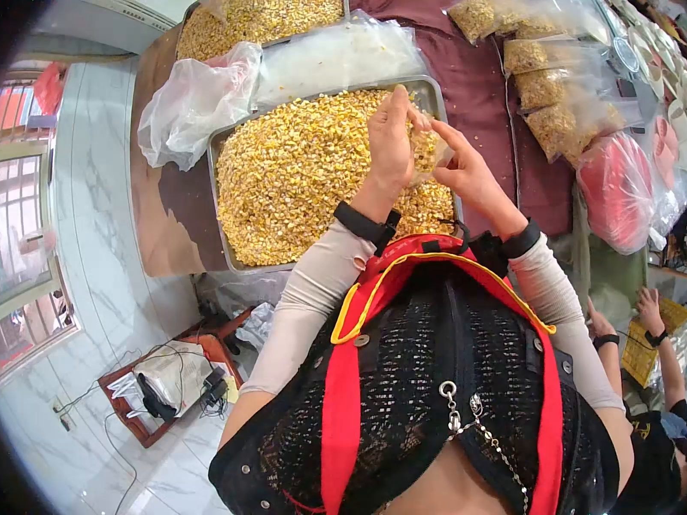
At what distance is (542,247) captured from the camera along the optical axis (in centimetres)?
25.2

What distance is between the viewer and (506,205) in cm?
26.0

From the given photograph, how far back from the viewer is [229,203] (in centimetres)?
56.6

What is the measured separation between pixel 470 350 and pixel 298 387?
136 mm

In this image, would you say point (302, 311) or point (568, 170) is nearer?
point (302, 311)

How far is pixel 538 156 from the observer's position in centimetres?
49.0

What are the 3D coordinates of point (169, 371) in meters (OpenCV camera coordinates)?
(-0.794, 0.508, 0.906)

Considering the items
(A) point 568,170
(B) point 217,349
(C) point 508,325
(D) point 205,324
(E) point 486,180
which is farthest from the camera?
(D) point 205,324

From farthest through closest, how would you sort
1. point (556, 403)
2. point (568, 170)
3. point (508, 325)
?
point (568, 170)
point (508, 325)
point (556, 403)

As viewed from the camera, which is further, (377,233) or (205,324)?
(205,324)

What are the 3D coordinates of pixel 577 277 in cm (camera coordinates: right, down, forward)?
(62.2, 5.7, 49.3)

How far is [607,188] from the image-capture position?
0.356 meters

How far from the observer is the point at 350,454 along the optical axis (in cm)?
12.6

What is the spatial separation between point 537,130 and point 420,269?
19.50 inches

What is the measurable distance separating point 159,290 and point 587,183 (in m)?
1.938

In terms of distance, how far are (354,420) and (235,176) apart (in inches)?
21.36

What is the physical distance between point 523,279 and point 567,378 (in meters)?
0.162

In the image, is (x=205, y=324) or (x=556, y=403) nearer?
(x=556, y=403)

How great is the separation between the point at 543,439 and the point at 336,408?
0.134 meters

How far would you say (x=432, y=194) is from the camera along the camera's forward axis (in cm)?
52.8

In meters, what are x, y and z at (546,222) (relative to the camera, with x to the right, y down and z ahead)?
(0.516, -0.090, 0.521)

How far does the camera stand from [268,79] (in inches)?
20.95

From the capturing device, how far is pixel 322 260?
31.3 centimetres
